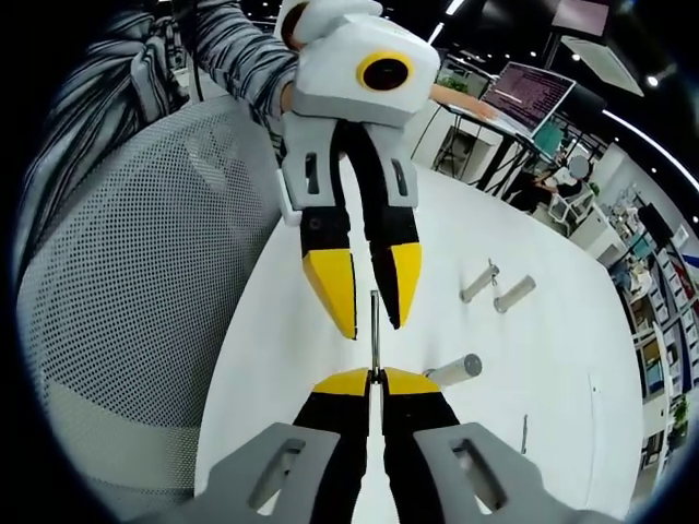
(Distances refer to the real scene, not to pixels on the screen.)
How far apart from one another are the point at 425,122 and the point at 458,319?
1854 mm

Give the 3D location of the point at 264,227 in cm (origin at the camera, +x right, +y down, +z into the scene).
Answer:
(-12.5, -5.0, 27.1)

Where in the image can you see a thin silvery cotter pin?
(375, 329)

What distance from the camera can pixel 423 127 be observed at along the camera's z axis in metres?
1.606

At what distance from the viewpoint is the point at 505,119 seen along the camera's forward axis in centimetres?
46.5

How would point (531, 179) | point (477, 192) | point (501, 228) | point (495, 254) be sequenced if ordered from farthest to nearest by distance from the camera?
point (531, 179) → point (477, 192) → point (501, 228) → point (495, 254)

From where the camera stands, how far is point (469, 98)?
36.0cm

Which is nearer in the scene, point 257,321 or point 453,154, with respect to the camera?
point 257,321

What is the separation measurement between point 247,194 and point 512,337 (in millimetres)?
375

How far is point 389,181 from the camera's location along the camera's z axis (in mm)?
129

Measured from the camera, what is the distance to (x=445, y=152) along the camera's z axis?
212.0cm

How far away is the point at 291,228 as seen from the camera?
10.57 inches

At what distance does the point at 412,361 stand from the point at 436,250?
0.535 ft

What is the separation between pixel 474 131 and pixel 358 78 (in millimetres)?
1990

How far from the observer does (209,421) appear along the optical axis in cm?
12.4

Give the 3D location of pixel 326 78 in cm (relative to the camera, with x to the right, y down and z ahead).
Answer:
(-1.8, -9.2, 8.3)

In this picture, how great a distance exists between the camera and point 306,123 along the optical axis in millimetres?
110

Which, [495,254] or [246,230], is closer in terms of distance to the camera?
[246,230]
